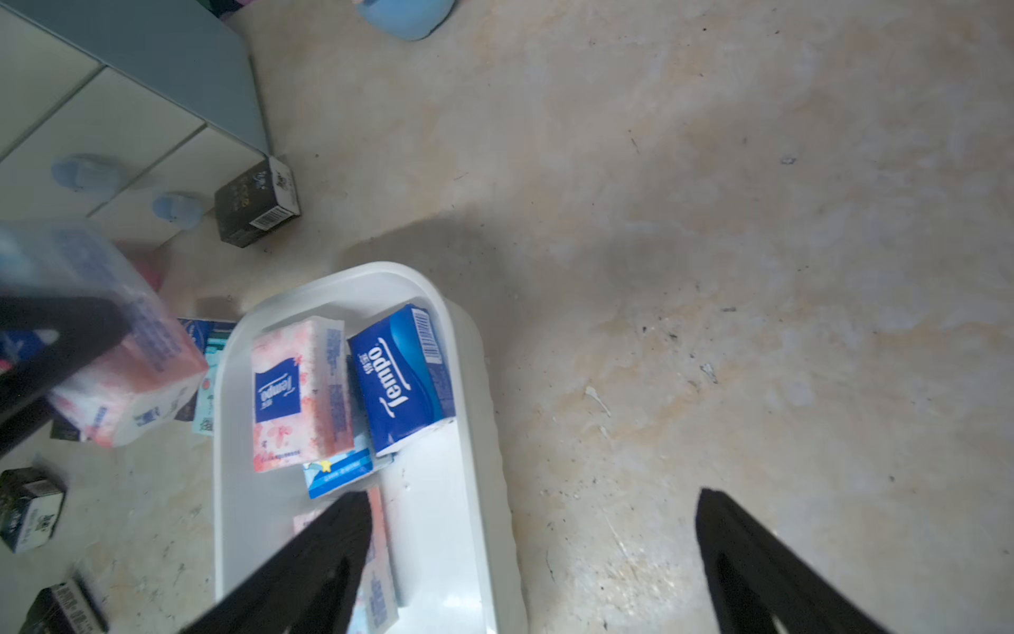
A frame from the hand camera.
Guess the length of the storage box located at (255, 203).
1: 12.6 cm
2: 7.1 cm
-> 2
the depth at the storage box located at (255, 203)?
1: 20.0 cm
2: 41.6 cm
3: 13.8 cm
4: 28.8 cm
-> 4
